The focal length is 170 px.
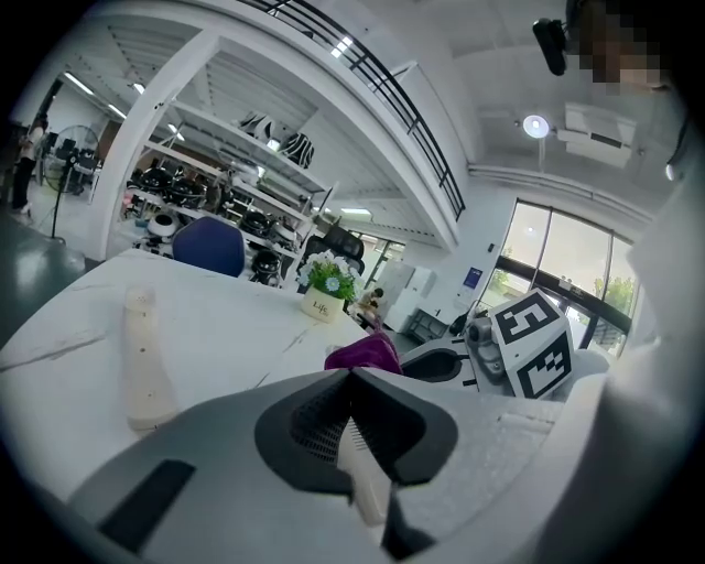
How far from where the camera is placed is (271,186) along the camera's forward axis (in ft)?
13.946

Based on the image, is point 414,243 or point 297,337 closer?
point 297,337

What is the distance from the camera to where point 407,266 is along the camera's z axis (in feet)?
13.223

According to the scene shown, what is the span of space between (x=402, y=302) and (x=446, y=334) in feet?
3.970

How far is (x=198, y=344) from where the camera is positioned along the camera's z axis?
17.9 cm

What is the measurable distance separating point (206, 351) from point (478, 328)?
0.334 m

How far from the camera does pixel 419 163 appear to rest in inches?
77.89

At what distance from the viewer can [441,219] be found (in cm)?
289.2

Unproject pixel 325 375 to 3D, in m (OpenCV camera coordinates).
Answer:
(-0.014, 0.054, 0.092)

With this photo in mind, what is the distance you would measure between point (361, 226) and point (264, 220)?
400.0 cm

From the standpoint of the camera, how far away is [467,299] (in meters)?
3.105

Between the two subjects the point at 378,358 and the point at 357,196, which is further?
the point at 357,196

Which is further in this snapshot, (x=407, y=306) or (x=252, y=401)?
(x=407, y=306)

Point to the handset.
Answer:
[144, 358]

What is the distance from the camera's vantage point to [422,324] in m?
3.564

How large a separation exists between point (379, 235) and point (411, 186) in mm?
2767

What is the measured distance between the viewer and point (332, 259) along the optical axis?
0.483 meters

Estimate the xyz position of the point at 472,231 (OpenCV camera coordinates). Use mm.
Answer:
(2870, -1230, 3317)
